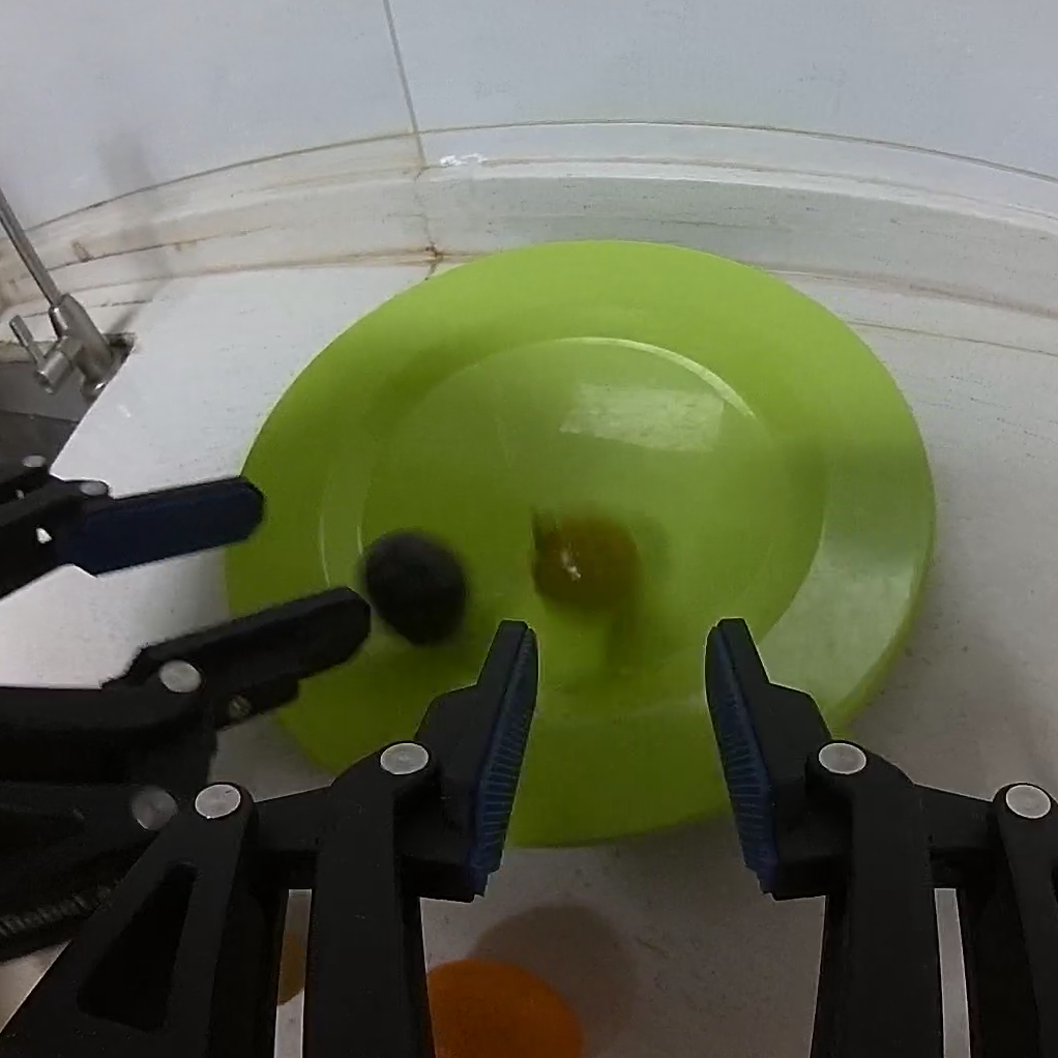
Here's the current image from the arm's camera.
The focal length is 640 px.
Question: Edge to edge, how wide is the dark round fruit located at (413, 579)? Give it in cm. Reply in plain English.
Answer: The estimated width of the dark round fruit located at (413, 579) is 3.1 centimeters.

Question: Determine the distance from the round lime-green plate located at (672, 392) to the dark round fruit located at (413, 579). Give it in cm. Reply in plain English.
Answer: The real-world distance between the round lime-green plate located at (672, 392) and the dark round fruit located at (413, 579) is approximately 10.7 centimeters.

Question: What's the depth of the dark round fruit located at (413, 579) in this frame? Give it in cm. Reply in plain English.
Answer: The estimated depth of the dark round fruit located at (413, 579) from the camera is 15.2 centimeters.

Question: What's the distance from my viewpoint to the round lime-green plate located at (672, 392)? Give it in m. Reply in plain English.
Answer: Seen from the camera, the round lime-green plate located at (672, 392) lies at a depth of 0.215 meters.

